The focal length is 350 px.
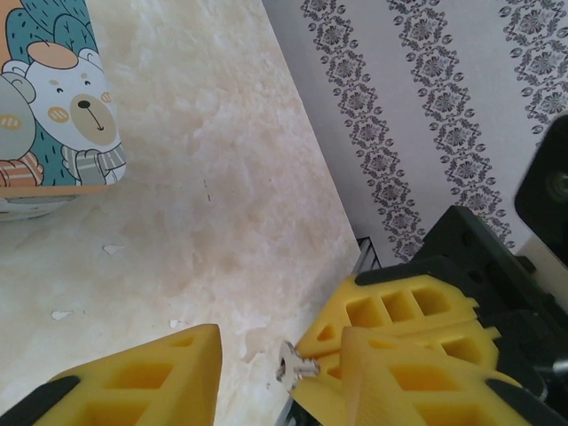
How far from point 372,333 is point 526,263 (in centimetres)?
9.7

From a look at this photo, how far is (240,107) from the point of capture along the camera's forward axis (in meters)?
0.42

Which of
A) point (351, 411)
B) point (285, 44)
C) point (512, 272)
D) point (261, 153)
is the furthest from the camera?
point (285, 44)

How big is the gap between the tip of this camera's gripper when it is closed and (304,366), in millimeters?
17

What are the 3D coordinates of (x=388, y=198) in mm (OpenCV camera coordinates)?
(207, -33, 657)

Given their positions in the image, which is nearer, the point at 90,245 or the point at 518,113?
the point at 90,245

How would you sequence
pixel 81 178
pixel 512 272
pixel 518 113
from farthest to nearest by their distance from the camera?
pixel 518 113 > pixel 81 178 > pixel 512 272

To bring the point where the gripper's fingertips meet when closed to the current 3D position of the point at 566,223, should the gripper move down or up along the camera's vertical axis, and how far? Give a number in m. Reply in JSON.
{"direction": "up", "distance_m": 0.032}

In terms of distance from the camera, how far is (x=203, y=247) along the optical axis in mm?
309

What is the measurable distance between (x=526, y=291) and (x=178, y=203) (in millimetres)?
249

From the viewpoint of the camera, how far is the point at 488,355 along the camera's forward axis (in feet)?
0.34

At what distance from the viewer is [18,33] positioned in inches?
5.77

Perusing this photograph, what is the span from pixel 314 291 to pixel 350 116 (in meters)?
0.34

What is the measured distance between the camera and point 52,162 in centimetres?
14.5

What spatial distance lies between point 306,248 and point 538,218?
0.35 m

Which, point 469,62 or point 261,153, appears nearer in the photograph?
point 261,153

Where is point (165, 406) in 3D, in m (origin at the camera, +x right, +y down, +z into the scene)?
(-0.018, 0.031, 0.056)

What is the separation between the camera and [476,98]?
0.55 meters

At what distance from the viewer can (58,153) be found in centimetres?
14.8

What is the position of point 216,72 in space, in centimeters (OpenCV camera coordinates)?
(-7.0, -16.5, 39.9)

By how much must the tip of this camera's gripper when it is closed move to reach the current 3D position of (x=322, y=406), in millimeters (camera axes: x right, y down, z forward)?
(13, 24, 12)

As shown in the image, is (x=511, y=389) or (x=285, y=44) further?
(x=285, y=44)

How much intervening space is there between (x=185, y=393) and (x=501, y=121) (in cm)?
63.0

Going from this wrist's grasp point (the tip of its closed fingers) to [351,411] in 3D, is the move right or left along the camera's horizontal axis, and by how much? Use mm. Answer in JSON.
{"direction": "right", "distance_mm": 17}

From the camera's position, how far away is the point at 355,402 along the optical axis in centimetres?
8.0

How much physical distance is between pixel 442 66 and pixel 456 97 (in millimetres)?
54

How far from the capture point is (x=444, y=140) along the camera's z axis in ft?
1.92
